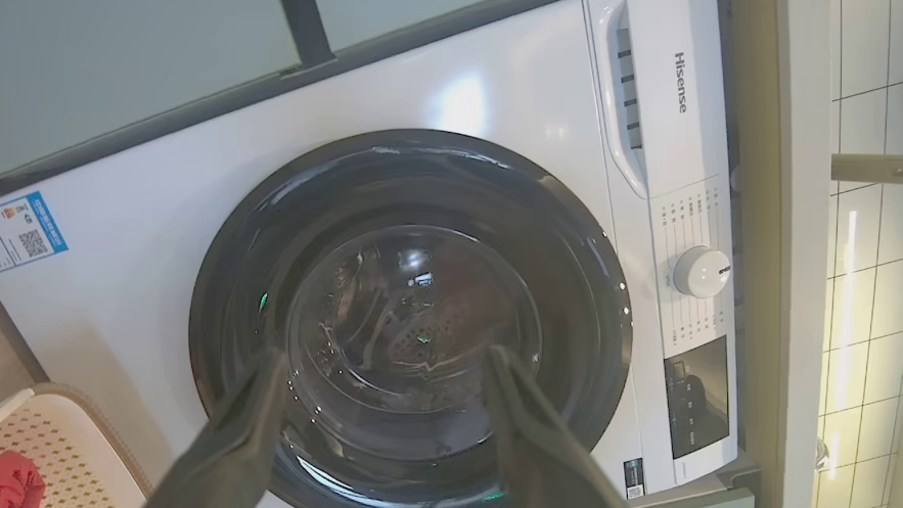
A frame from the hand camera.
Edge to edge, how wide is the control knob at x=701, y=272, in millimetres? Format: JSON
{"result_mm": 55}
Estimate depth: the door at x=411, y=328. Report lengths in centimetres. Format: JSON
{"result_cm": 58.2}
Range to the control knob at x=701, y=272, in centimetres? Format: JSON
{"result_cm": 52.4}
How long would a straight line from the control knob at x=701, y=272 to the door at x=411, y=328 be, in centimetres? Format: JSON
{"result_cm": 31.3}
